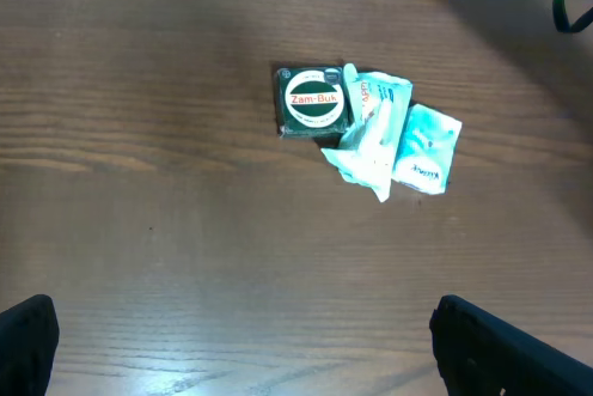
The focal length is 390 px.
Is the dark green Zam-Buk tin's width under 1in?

No.

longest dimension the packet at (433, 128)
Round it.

Best guess, 3in.

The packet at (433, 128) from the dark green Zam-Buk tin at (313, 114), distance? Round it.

Around 5in.

